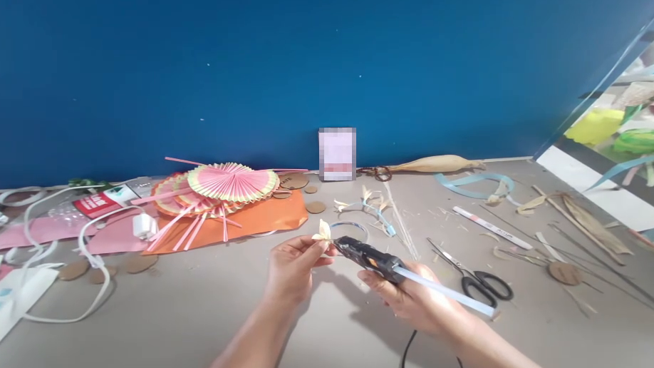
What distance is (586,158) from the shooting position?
489mm

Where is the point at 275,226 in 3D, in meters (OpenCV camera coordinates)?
(-0.095, 0.106, 0.429)

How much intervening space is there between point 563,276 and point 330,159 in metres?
0.463

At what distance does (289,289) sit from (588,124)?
0.689 meters

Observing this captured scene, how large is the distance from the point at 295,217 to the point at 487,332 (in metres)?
0.332

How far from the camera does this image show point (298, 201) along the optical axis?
0.487 meters

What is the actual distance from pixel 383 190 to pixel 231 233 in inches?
12.81

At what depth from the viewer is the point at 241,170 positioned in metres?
0.511

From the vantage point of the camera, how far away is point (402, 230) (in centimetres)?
41.6

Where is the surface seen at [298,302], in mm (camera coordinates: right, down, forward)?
(-34, 187, 269)

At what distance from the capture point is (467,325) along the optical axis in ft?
0.679

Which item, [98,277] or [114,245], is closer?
[98,277]

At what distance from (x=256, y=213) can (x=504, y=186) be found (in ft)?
1.742

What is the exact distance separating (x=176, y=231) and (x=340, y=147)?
39.4 centimetres

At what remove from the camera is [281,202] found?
48.5cm

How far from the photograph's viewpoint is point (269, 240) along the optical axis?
0.412 m

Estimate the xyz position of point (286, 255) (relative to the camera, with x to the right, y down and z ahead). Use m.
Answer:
(-0.051, 0.122, 0.291)

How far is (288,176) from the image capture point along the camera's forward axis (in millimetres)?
558

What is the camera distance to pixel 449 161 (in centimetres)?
51.8
